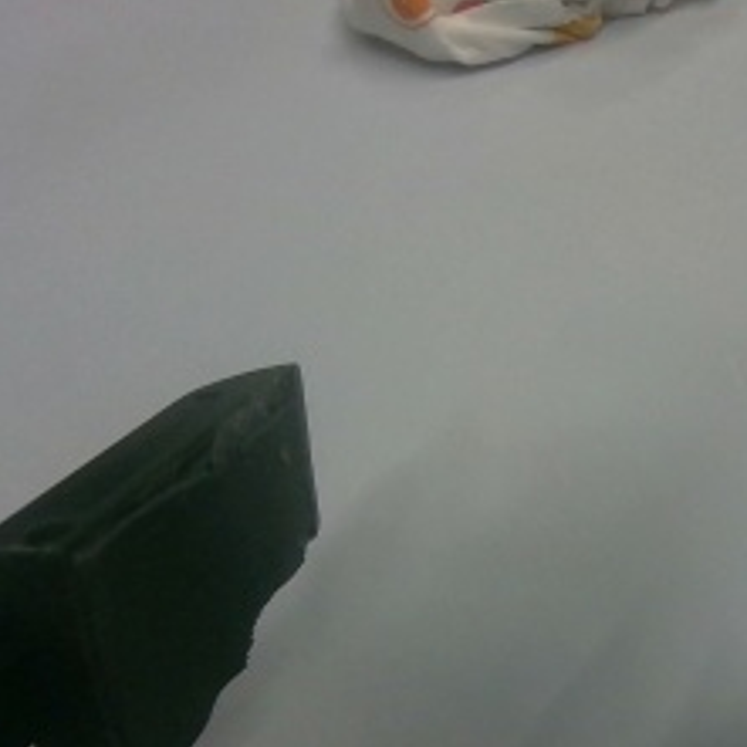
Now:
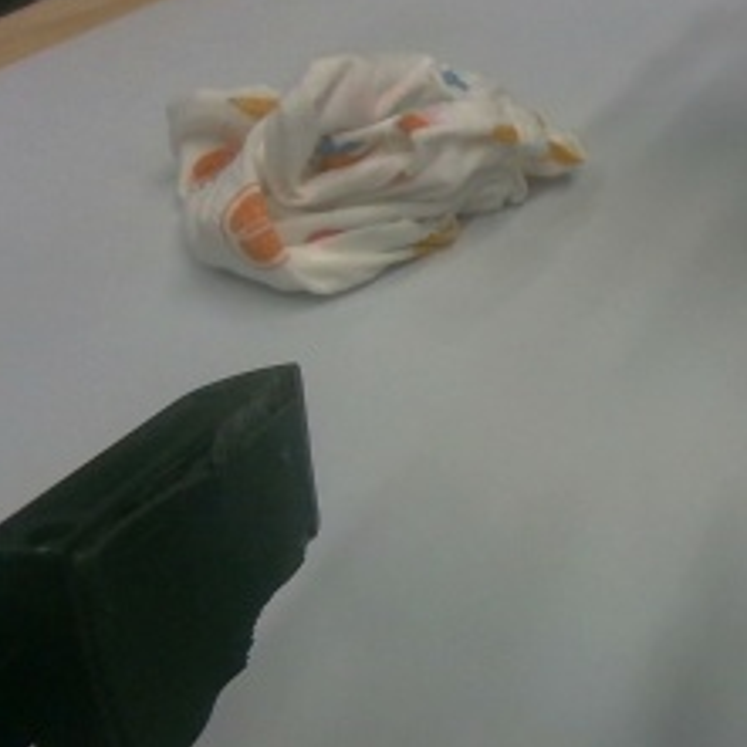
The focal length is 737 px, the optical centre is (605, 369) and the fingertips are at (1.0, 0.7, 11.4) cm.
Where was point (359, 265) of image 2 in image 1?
[503, 38]
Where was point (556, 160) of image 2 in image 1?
out of view
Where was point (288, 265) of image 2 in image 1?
[435, 25]
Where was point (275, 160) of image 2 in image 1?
out of view
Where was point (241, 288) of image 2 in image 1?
[386, 56]
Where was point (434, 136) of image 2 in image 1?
out of view
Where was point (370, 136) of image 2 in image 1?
out of view
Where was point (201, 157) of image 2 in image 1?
out of view
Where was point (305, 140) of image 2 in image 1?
out of view
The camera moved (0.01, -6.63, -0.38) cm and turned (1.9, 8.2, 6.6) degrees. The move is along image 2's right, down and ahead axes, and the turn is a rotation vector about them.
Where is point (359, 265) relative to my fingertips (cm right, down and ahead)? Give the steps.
Same point in image 1: (503, 38)
Lens distortion: small
Without the rotation = (503, 38) rotated by (-1.9, -8.2, -6.6) degrees = (358, 76)
Disparity in y = 76 - 265 = -189 px
Pixels from centre = 76 - 369 = -293 px
Depth = (focal length * move down - pixels from centre * move ahead) / disparity = (737 * (-6.63) - (-293) * (-0.38)) / (-189) = (-4886.31 - 111.34) / (-189) = -4997.65 / (-189) = 26.4 cm
Right of the camera = (x - centre x) * depth / focal length = (359 - 605) * 26.4 / 737 = -8.8 cm
Down from the camera = (y - centre y) * depth / focal length = (265 - 369) * 26.4 / 737 = -3.7 cm
From the fingertips = (right, down, depth) - fingertips = (-8.8, -3.7, 26.4) - (1.0, 0.7, 11.4) = (-9.8, -4.4, 15.0) cm
If I closed now, would that point be between the fingertips? no
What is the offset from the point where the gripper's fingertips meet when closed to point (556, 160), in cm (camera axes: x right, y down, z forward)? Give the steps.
Same point in image 1: out of view, so can't triangulate
Estimated depth: about 30.3 cm
Right of the camera = (x - centre x) * depth / focal length = (556 - 605) * 30.3 / 737 = -2.0 cm
Down from the camera = (y - centre y) * depth / focal length = (160 - 369) * 30.3 / 737 = -8.6 cm
From the fingertips = (right, down, depth) - fingertips = (-2.0, -8.6, 30.3) - (1.0, 0.7, 11.4) = (-3.0, -9.3, 18.9) cm
If I closed now, would that point be between the fingertips? no
